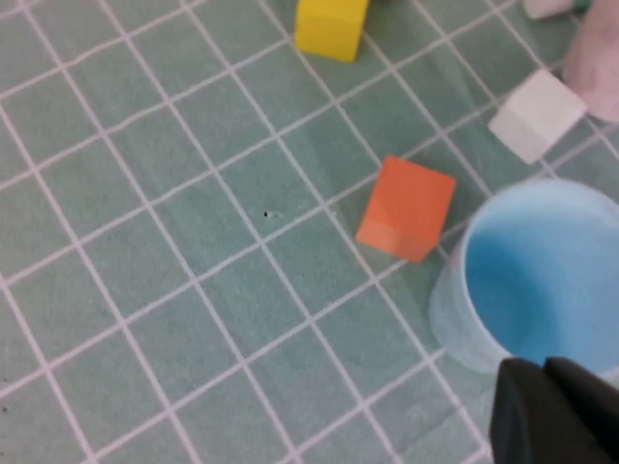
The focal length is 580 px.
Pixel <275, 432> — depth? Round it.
Depth: 28cm.
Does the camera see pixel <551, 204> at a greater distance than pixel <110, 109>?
No.
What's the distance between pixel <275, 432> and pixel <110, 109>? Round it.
roughly 20cm
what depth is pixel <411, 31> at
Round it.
It's about 36cm away.
